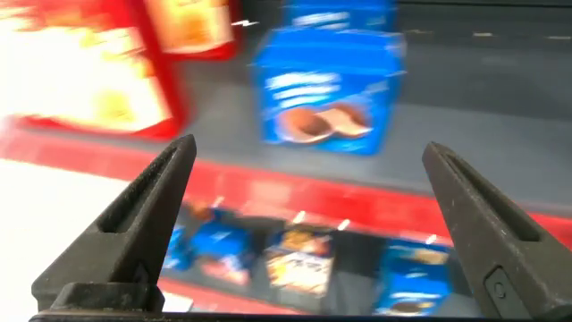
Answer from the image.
- the blue box at (326, 89) distance from viewpoint (millimeters): 249
- pixel (355, 190) distance from viewpoint (millimeters): 265
- pixel (418, 74) distance from viewpoint (millimeters): 381
- pixel (105, 97) distance from viewpoint (millimeters): 281
